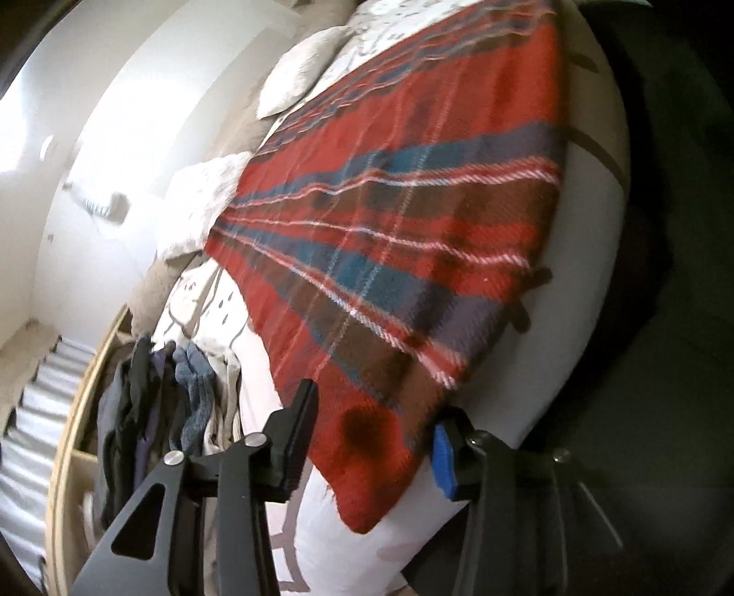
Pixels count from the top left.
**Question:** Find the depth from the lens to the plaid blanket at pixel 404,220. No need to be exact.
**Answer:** 6 inches

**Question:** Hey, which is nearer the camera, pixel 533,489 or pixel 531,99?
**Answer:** Pixel 533,489

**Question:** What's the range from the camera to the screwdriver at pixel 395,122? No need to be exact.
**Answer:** I'd need a view that shows the screwdriver, and this one doesn't.

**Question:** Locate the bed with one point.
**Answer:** 592,294

